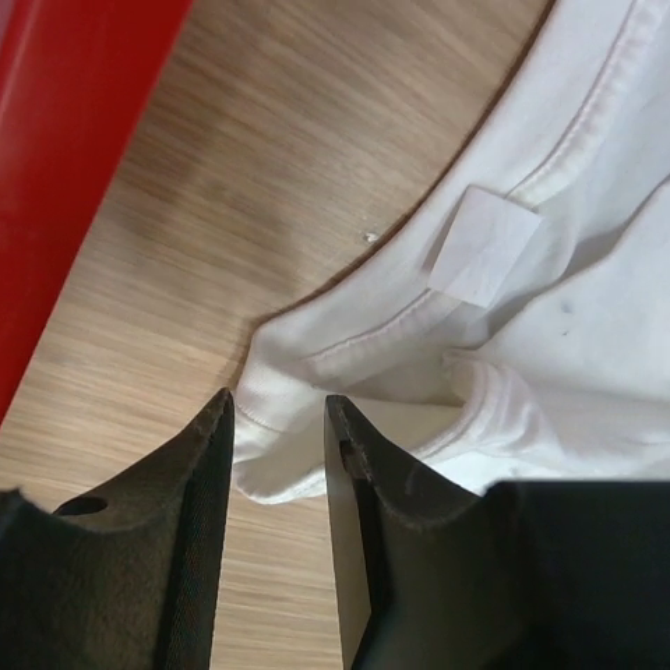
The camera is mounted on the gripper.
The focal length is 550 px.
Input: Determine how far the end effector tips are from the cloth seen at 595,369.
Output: around 12.3 centimeters
